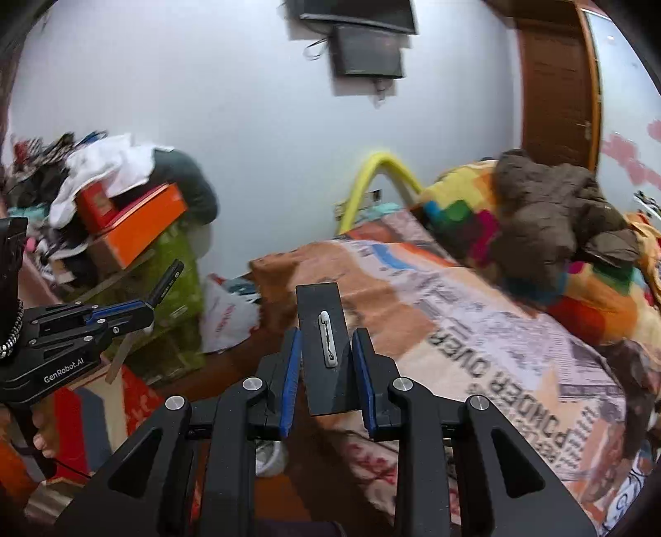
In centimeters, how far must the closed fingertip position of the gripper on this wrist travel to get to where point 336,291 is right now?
3.1

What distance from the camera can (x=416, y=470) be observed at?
4.2cm

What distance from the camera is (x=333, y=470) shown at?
0.601 m

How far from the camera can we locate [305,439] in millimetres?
696

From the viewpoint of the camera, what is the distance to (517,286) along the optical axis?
0.489 metres

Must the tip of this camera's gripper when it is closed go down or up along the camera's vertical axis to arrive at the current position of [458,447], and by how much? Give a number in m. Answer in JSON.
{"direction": "down", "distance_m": 0.017}

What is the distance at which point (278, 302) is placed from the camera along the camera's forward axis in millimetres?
570

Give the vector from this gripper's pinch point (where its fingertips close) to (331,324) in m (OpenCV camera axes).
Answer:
(0.004, -0.010, 0.000)

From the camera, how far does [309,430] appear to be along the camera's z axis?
0.721 meters

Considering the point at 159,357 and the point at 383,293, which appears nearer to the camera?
the point at 383,293

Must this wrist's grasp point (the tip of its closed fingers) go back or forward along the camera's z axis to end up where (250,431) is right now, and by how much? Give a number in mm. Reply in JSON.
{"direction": "back", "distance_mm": 68}

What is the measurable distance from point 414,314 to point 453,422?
16.44 inches

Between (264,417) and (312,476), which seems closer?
(264,417)

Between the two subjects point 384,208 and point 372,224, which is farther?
point 384,208

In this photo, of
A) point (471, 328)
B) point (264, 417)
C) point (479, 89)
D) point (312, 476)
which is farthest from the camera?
point (479, 89)

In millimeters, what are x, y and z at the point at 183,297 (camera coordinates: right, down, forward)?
(-418, 72, 684)

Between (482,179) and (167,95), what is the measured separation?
1216 mm

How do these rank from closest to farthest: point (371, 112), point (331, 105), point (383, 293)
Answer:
point (383, 293) → point (331, 105) → point (371, 112)

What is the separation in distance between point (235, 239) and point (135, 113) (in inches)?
30.59

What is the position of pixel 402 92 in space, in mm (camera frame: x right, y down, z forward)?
(457, -1041, 1140)

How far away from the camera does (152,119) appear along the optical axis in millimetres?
705

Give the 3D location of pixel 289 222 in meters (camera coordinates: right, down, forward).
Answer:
(-0.168, -0.261, 1.267)

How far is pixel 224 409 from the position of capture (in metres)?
0.062

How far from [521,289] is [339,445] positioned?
53.1 centimetres

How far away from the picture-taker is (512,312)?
400 millimetres

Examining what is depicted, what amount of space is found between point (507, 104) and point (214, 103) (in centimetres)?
259.7

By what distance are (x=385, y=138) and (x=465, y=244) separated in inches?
35.62
